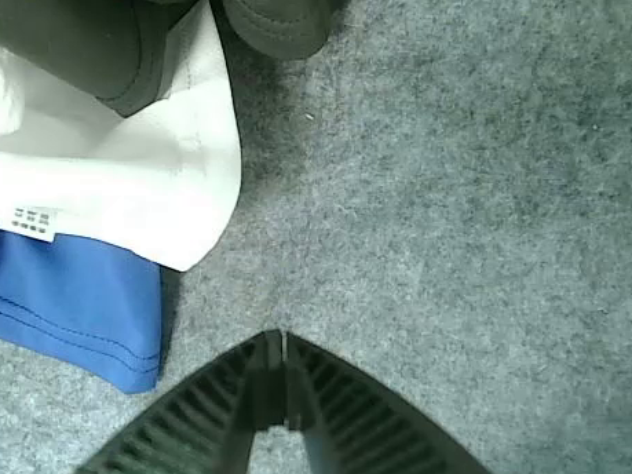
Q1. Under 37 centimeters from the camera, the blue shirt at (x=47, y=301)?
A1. yes

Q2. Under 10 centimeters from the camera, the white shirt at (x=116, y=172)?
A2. no

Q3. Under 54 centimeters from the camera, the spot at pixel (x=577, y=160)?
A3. yes

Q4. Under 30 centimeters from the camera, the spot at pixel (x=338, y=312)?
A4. yes

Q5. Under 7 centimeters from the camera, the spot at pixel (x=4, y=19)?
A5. no

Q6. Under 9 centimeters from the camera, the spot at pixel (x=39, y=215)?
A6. no

